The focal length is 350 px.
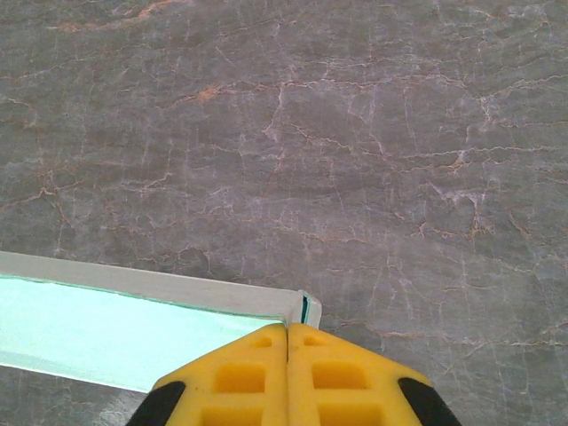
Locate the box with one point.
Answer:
[107,329]

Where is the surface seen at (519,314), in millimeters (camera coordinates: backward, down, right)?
(-203, 62, 137)

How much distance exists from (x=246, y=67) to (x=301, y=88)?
0.167ft

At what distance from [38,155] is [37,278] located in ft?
0.743

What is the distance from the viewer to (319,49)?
27.4cm

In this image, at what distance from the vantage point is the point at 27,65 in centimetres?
31.7

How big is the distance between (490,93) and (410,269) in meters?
0.139

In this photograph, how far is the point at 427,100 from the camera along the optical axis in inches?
9.80

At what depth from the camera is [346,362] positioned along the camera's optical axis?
70mm

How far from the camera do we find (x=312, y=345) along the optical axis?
0.078 metres

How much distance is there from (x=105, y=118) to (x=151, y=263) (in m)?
0.133

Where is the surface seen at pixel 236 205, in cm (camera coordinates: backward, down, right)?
(-24.8, -0.3, -3.6)

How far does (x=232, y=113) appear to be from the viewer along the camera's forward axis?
270 mm

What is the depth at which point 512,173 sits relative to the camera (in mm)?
226

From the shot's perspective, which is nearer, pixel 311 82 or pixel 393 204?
pixel 393 204

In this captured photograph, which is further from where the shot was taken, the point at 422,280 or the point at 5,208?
the point at 5,208

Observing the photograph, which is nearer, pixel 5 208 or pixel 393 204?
pixel 393 204

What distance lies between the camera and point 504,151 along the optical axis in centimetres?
23.1
